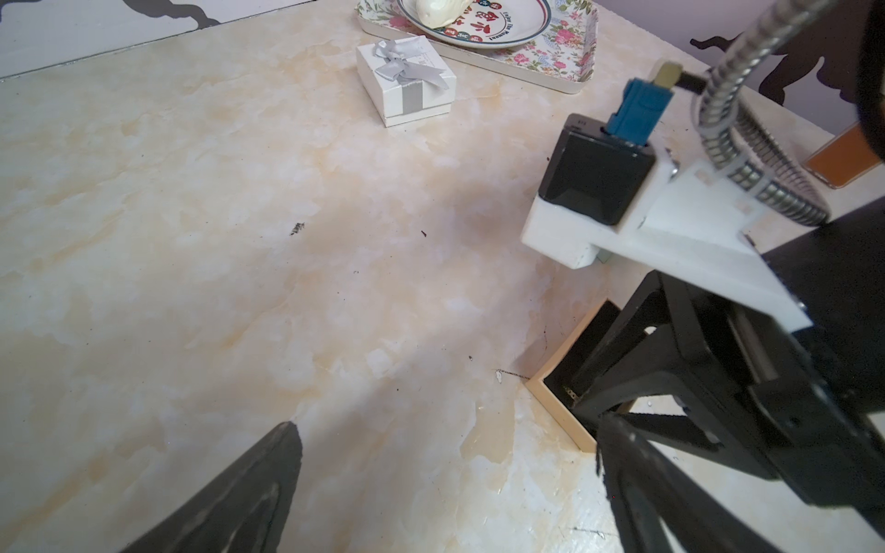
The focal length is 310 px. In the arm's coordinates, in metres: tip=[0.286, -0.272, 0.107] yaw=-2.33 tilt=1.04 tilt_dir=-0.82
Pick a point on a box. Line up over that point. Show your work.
Box: at (407, 100)
Spot straight below the gripper: (428, 455)
Gap right in the image ≈ -0.030 m
Gap up in the image ≈ 0.270 m
Image right, in the arm's axes = (cos(yaw), sin(yaw)) = (cos(-2.33), sin(-2.33)) = (-0.688, -0.725)
Image up, in the arm's axes = (-sin(yaw), cos(yaw)) = (0.725, -0.688)
Move = gap right × image right + gap up × image up = -0.030 × (-0.688, -0.725) + 0.270 × (0.725, -0.688) = (0.216, -0.164) m
Target = tip + move = (0.286, -0.272) + (0.216, -0.164) = (0.502, -0.436) m
Length of the move = √(0.216² + (-0.164)²) = 0.271 m
Lined up before the move (within 0.02 m)? 0.271 ≥ 0.02, so no
